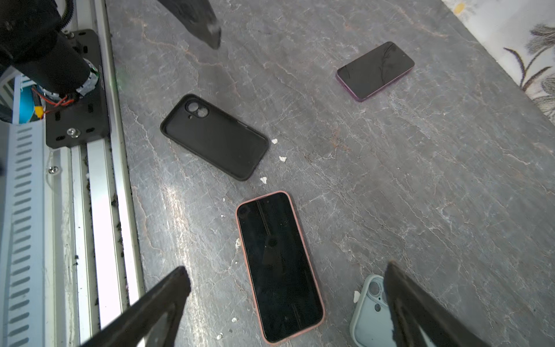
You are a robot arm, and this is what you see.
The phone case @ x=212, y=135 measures 3.0 in across.
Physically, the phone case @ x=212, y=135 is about 6.1 in in length.
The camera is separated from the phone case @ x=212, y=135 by 11.5 in.
